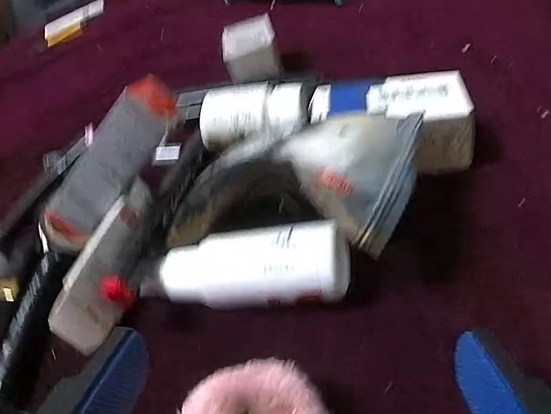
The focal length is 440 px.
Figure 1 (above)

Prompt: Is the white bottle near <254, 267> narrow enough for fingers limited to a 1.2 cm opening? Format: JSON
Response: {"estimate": false}

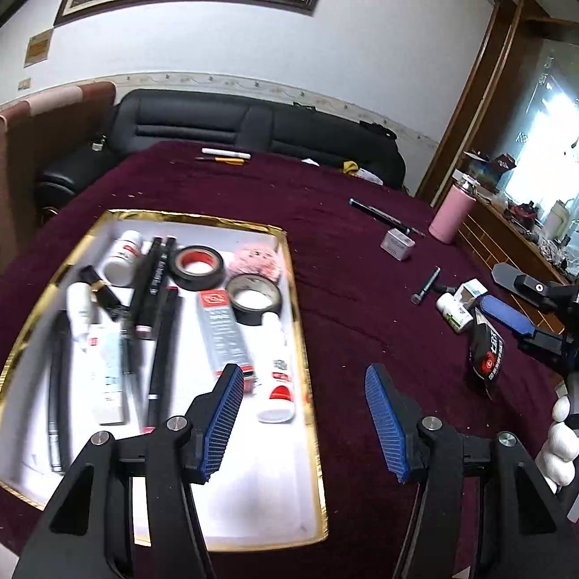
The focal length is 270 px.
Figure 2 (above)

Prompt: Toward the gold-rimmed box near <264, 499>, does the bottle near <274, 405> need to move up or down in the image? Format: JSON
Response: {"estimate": "down"}

